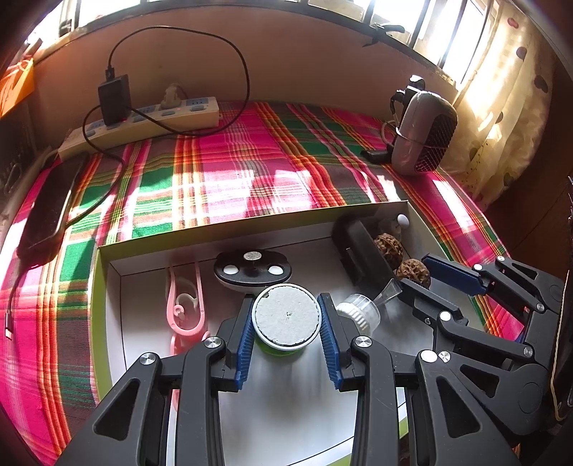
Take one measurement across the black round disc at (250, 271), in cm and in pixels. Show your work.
True span: about 4.5 cm
Opposite edges: (213, 271), (292, 271)
Span in pixels = 292 - 213 = 79 px
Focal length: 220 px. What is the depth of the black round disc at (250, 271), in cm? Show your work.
Depth = focal length * true span / span in pixels = 220 * 4.5 / 79 = 12.5 cm
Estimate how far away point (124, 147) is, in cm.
21.1
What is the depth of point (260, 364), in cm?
11.2
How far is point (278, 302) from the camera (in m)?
0.105
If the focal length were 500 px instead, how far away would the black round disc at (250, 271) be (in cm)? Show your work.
Depth = focal length * true span / span in pixels = 500 * 4.5 / 79 = 28.5 cm
